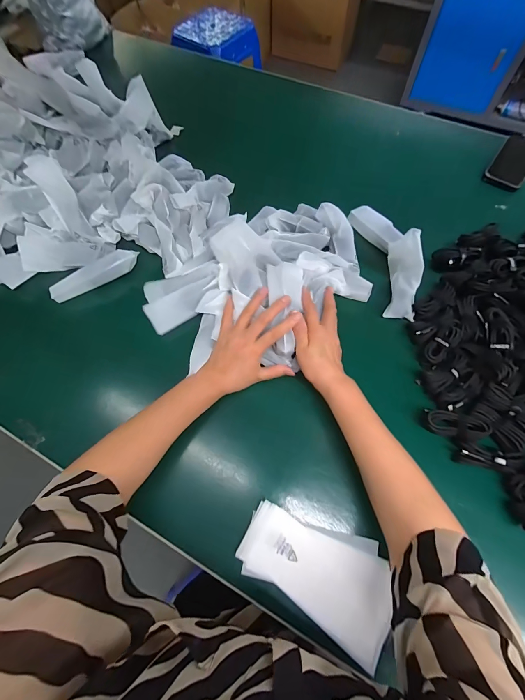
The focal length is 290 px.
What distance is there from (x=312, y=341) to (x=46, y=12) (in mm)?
1069

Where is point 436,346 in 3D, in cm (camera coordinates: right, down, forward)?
(26.7, -0.5, 45.1)

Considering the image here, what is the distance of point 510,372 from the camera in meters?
0.407

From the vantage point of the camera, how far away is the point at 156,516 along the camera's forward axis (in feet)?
1.200

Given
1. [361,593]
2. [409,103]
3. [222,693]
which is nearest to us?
[222,693]

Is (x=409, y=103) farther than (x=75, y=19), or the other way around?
(x=409, y=103)

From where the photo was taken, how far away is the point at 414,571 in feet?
0.877

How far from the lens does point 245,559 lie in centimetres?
36.2

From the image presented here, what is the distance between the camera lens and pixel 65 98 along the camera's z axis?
1.747 feet

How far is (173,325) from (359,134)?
0.600 metres

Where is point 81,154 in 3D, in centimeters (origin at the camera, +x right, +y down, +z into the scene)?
(-33.6, -36.2, 54.3)

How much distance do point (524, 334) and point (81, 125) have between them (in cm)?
83.1

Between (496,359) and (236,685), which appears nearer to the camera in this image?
(236,685)

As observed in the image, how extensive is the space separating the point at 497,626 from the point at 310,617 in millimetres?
194

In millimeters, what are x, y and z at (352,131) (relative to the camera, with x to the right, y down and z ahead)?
(202, -491, 660)

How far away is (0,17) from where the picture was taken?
77.3cm

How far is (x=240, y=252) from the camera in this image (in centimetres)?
43.9

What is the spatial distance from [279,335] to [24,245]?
19.05 inches

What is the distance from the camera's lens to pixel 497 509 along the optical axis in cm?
38.7

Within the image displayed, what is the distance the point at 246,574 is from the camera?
35.8 centimetres

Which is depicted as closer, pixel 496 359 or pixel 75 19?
pixel 496 359

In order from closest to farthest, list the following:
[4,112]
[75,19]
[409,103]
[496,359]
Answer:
[496,359] → [4,112] → [75,19] → [409,103]

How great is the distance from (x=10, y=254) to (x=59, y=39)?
0.709 metres
